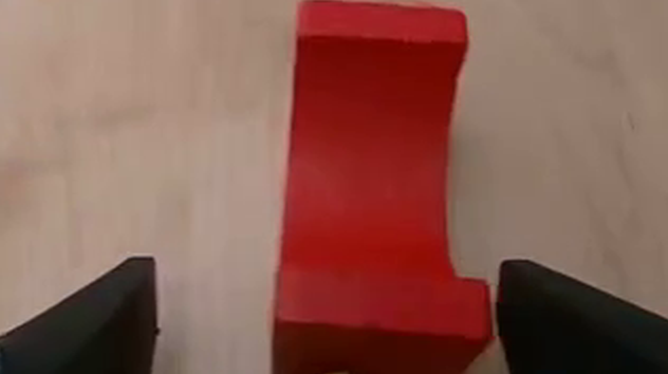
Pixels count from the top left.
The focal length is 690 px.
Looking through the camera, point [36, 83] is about 143 mm away.
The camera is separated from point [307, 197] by 119 mm.
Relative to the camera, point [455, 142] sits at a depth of 144 mm.
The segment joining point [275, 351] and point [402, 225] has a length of 30 mm.
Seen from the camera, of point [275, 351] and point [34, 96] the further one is point [34, 96].
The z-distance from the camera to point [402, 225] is 118 mm.
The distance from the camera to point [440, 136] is 127 mm.
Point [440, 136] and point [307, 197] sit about 28 mm from each other.
